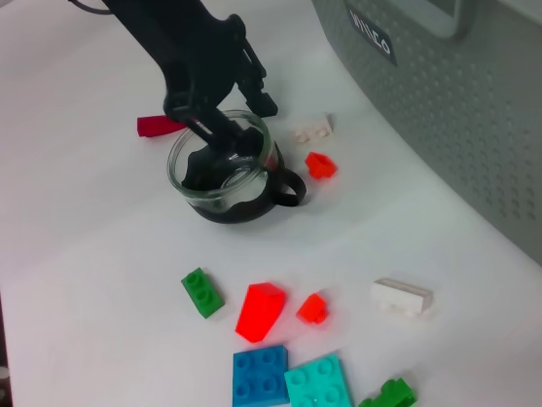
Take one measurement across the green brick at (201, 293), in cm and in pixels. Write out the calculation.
Physical span ≈ 1.5 cm
Edges: (192, 300), (212, 286)
Span in the image = √((212 - 192)² + (300 - 286)²) = 24 px
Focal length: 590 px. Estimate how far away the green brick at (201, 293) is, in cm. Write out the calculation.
Distance = focal length · physical span / span in the image = 590 · 1.5 / 24 = 36.9 cm
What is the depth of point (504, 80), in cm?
23.0
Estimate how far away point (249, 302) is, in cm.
36.0
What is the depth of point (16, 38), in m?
0.689
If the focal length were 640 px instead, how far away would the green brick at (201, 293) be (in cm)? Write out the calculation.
Distance = focal length · physical span / span in the image = 640 · 1.5 / 24 = 40.0 cm
